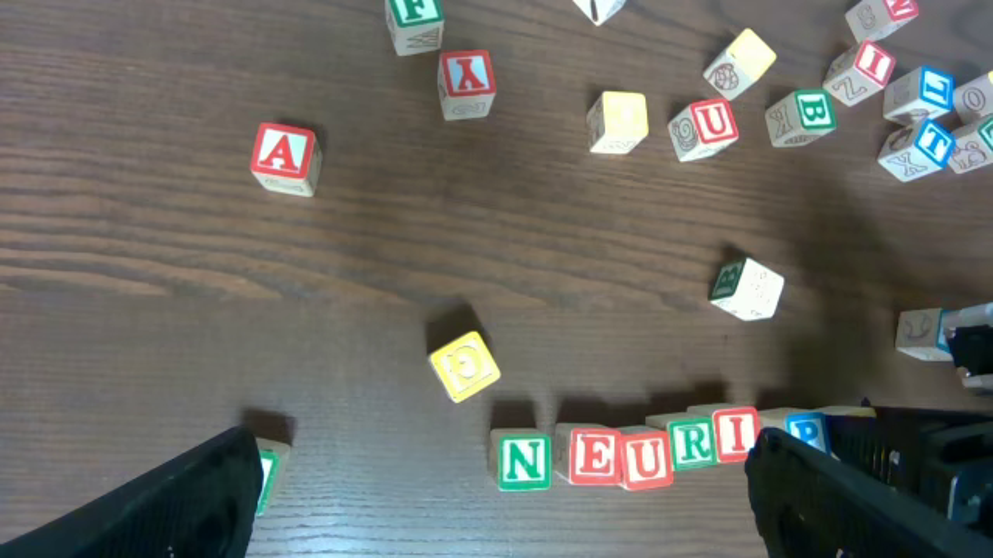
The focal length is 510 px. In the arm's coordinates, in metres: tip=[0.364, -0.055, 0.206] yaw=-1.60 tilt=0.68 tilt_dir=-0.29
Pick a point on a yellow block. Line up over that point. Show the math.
Yellow block: at (750, 51)
Where the gripper would land: (421, 403)
Error right in the image ~ 0.212 m
Error up in the image ~ 0.240 m
Image right, in the arm's axes = (cos(yaw), sin(yaw)) = (cos(-1.60), sin(-1.60)) = (-0.029, -1.000)
Image up, in the arm's axes = (-sin(yaw), cos(yaw)) = (1.000, -0.029)
Move = error right * image right + error up * image up = 0.212 * (-0.029, -1.000) + 0.240 * (1.000, -0.029) = (0.234, -0.219) m
Goal = tip + move = (0.364, -0.055) + (0.234, -0.219) = (0.598, -0.274) m
Distance to move = sqrt(0.234**2 + (-0.219)**2) = 0.320 m
Lined up to begin with (within 0.02 m)? 0.320 >= 0.02, so no
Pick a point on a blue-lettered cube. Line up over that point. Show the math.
Blue-lettered cube: at (919, 148)
Where the gripper would land: (421, 403)
Error right in the image ~ 0.350 m
Error up in the image ~ 0.185 m
Image right, in the arm's axes = (cos(yaw), sin(yaw)) = (cos(-1.60), sin(-1.60)) = (-0.029, -1.000)
Image up, in the arm's axes = (-sin(yaw), cos(yaw)) = (1.000, -0.029)
Move = error right * image right + error up * image up = 0.350 * (-0.029, -1.000) + 0.185 * (1.000, -0.029) = (0.175, -0.355) m
Goal = tip + move = (0.364, -0.055) + (0.175, -0.355) = (0.539, -0.410) m
Distance to move = sqrt(0.175**2 + (-0.355)**2) = 0.396 m
Lined up to begin with (within 0.02 m)? 0.396 >= 0.02, so no
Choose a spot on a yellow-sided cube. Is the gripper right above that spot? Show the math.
Yellow-sided cube: at (463, 363)
Where the gripper would land: (421, 403)
Error right in the image ~ 0.019 m
Error up in the image ~ 0.024 m
Image right, in the arm's axes = (cos(yaw), sin(yaw)) = (cos(-1.60), sin(-1.60)) = (-0.029, -1.000)
Image up, in the arm's axes = (-sin(yaw), cos(yaw)) = (1.000, -0.029)
Move = error right * image right + error up * image up = 0.019 * (-0.029, -1.000) + 0.024 * (1.000, -0.029) = (0.023, -0.020) m
Goal = tip + move = (0.364, -0.055) + (0.023, -0.020) = (0.387, -0.075) m
Distance to move = sqrt(0.023**2 + (-0.020)**2) = 0.030 m
Lined up (within 0.02 m)? 0.030 >= 0.02, so no
